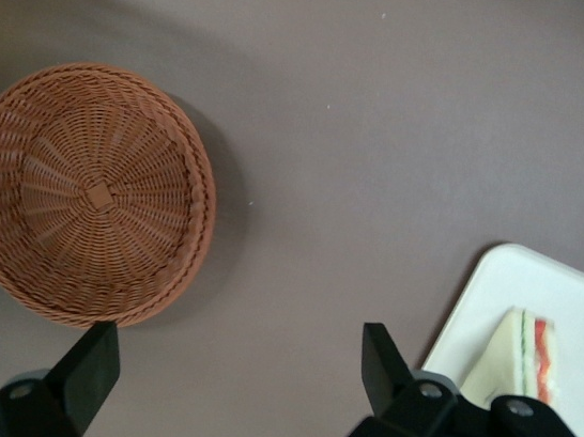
Using the gripper's own axes, the move from the fingertips to the basket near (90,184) is 20 cm to the left, 1 cm up and 33 cm forward.
